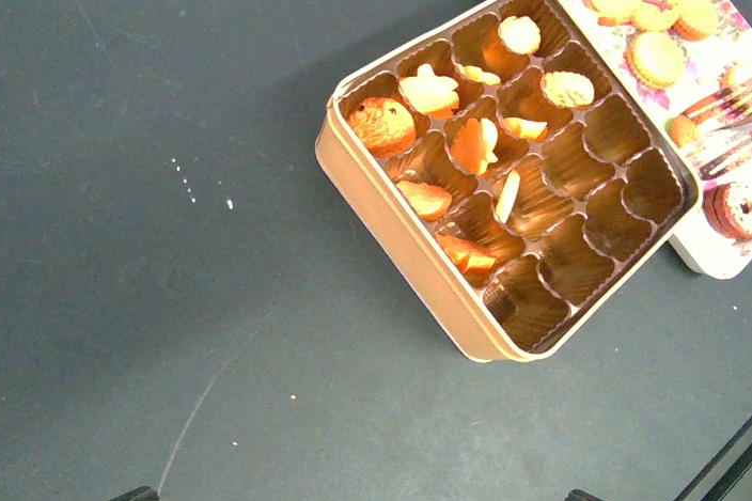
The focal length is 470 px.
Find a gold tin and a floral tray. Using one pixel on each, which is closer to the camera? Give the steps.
Gold tin: at (608, 189), depth ≈ 28.7 cm
Floral tray: at (715, 255), depth ≈ 34.8 cm
Compare the depths: 28.7 < 34.8
Answer: gold tin
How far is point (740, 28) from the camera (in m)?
0.407
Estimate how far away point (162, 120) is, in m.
0.273
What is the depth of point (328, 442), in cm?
25.6
